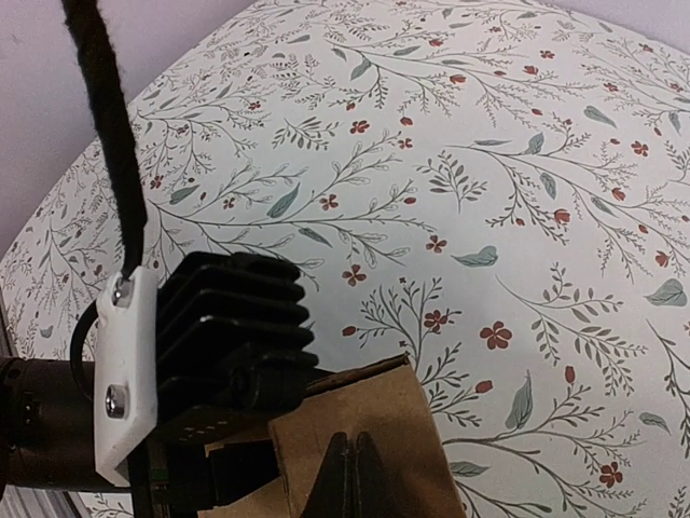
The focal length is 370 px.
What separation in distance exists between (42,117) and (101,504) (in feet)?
1.667

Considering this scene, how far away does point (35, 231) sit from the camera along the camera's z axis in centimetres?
37.3

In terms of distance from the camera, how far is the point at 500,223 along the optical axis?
22.1cm

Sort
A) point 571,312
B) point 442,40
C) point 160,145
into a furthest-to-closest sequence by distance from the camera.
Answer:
point 160,145 → point 442,40 → point 571,312

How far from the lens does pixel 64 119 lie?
41.0cm

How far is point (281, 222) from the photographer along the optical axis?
263mm

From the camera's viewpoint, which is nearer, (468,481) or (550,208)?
(468,481)

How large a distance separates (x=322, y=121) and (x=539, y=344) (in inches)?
9.71

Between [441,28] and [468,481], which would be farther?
[441,28]

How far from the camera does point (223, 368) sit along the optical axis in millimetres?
62

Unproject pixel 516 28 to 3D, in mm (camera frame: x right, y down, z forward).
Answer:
(190, -254, 325)

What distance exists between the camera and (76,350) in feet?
0.324

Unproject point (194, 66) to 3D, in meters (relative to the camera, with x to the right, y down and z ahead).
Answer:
(-0.219, -0.274, 0.452)

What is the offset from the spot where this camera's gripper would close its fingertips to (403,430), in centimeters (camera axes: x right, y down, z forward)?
(1.5, -0.3, 0.4)

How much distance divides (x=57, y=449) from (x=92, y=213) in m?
0.336

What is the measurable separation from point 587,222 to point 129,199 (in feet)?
0.805

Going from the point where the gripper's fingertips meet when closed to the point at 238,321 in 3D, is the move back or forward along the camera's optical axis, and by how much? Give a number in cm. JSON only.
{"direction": "back", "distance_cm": 3.4}

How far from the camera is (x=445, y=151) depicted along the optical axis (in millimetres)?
260

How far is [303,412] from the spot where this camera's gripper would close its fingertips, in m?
0.021

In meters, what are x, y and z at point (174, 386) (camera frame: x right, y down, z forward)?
(-0.031, 0.024, 0.059)

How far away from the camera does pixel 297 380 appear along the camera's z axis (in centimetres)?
6.4

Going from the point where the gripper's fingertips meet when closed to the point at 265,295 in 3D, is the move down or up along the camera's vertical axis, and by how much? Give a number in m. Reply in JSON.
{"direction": "up", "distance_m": 0.045}

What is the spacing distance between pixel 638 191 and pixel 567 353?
13.7 centimetres

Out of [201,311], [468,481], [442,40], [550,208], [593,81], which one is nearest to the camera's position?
[201,311]

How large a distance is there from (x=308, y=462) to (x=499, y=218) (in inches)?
7.33

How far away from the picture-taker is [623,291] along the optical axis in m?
0.178

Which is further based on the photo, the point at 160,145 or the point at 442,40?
the point at 160,145
